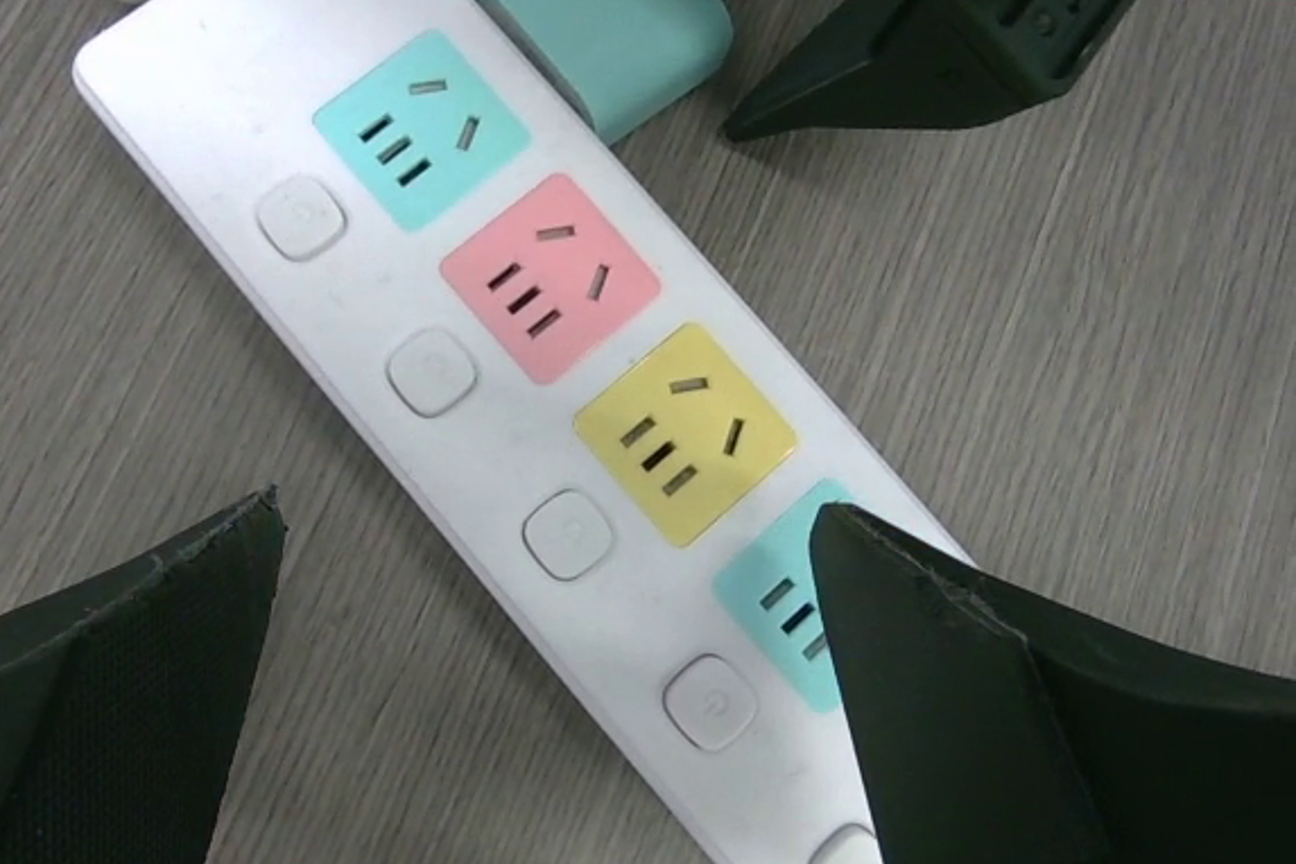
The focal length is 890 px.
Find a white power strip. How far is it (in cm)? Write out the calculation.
Location: (605, 428)
Endpoints: (443, 535), (733, 292)
Apparent size = sqrt((733 - 443)^2 + (535 - 292)^2) = 378 px
True size: about 7.7 cm
Distance = focal length * true size / apparent size = 890 * 7.7 / 378 = 18.1 cm
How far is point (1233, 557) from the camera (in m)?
0.21
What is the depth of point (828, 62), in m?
0.18
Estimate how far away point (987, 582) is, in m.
0.11
